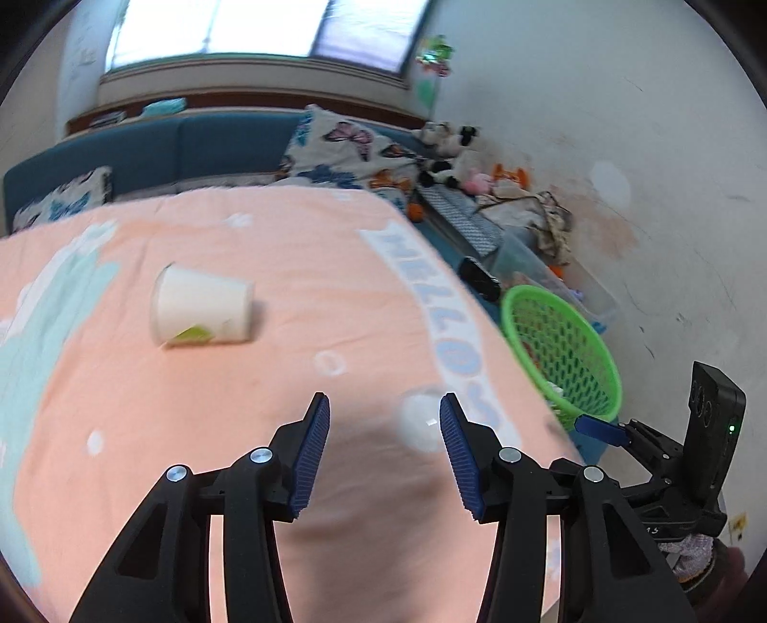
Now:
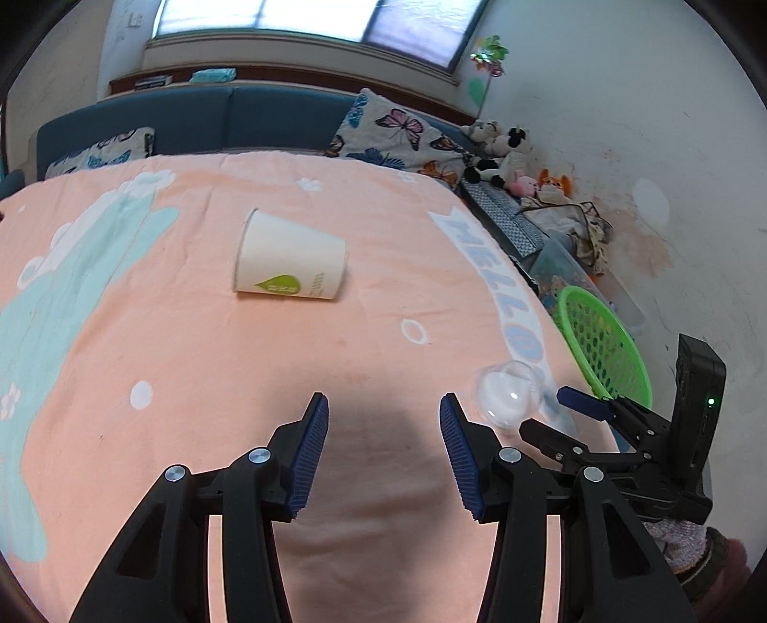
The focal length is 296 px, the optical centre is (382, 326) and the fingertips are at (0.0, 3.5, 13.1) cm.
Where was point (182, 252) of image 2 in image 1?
[122, 307]
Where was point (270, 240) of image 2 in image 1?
[178, 296]
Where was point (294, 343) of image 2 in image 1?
[214, 387]
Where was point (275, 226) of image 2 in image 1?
[183, 281]
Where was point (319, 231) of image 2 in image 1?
[223, 280]
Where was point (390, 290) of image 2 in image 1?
[308, 322]
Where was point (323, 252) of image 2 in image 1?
[226, 299]
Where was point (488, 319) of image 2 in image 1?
[416, 338]
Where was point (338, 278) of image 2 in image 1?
[244, 321]
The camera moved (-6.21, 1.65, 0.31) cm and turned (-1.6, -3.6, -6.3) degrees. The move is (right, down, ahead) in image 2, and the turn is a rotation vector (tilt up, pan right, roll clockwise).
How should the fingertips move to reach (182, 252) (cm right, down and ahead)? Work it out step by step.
Same point in image 1: (122, 307)
Lens distortion: too large to triangulate
Depth ≈ 23.1 cm
Right of the camera ≈ -19.2 cm
Down from the camera ≈ -7.1 cm
Offset = (right, down, depth) − fingertips = (-19.2, -7.1, 23.1) − (0.0, 3.5, 13.1) = (-19.2, -10.6, 10.0) cm
Would closing now pinch that exact spot? no
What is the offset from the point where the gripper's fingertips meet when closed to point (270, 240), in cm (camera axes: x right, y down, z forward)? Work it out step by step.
Same point in image 1: (178, 296)
Lens distortion: too large to triangulate
Depth ≈ 19.7 cm
Right of the camera ≈ -8.1 cm
Down from the camera ≈ -6.2 cm
Offset = (right, down, depth) − fingertips = (-8.1, -6.2, 19.7) − (0.0, 3.5, 13.1) = (-8.1, -9.7, 6.6) cm
Would closing now pinch that exact spot? no
